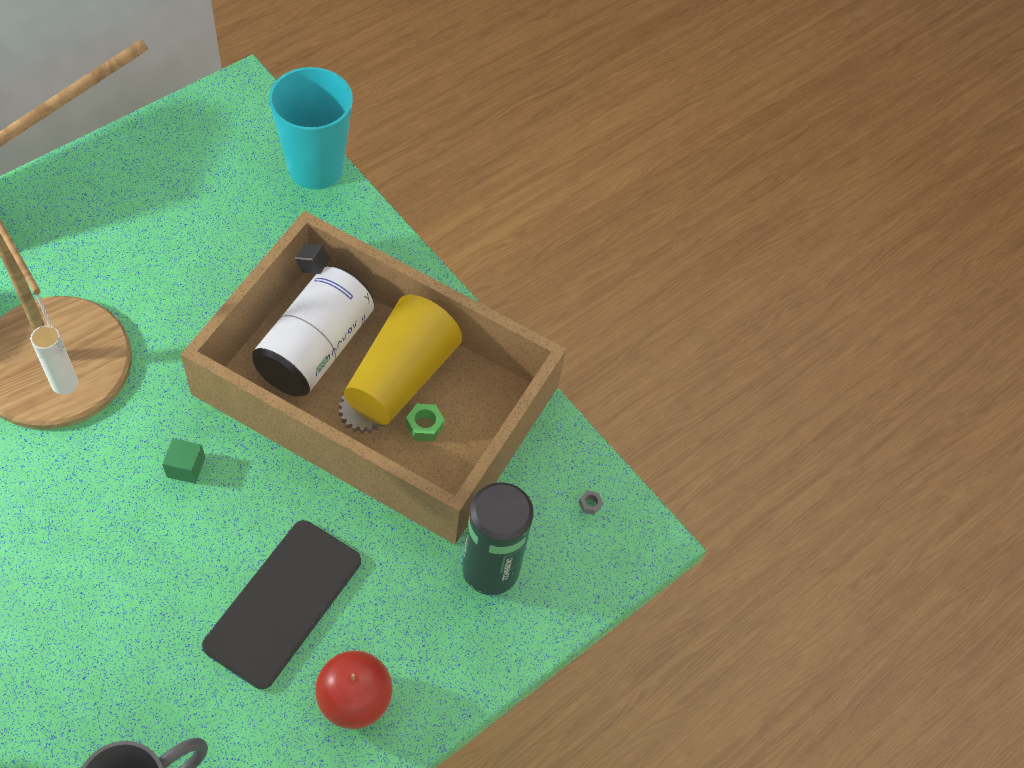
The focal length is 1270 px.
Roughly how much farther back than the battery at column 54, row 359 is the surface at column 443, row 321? Close to 0.25 meters.
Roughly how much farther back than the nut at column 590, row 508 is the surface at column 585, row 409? Close to 0.98 meters.
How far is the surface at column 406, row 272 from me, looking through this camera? The surface at column 406, row 272 sits about 1.24 meters away.
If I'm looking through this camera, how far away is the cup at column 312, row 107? Close to 1.35 meters.
